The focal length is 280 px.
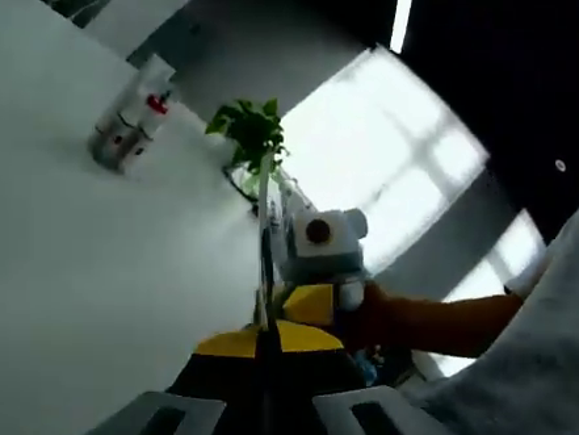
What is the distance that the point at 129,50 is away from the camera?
7.167 feet

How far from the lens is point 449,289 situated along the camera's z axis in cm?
235.9

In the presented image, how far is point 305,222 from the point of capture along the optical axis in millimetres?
271

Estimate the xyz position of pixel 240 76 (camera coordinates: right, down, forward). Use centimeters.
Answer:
(-51.3, -152.9, 273.3)

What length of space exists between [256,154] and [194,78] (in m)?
2.24

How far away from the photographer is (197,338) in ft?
1.03

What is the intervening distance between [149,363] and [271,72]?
9.805 feet

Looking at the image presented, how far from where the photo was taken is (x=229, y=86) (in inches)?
108.24

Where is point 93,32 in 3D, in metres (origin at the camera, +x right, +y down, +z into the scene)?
(-1.835, -1.741, 1.708)

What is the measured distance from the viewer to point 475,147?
7.735ft

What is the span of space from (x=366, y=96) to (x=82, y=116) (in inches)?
105.48

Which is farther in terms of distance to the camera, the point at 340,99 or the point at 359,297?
the point at 340,99

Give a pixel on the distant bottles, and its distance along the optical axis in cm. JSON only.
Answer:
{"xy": [133, 118], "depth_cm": 35.6}

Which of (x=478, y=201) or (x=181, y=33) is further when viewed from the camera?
(x=181, y=33)

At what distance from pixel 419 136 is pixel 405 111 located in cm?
29.2

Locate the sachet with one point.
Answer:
[265, 262]

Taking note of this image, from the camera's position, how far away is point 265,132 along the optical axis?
48.61 inches

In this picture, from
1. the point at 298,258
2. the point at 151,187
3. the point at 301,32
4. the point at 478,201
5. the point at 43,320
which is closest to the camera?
the point at 43,320

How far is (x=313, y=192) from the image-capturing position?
2.61 meters
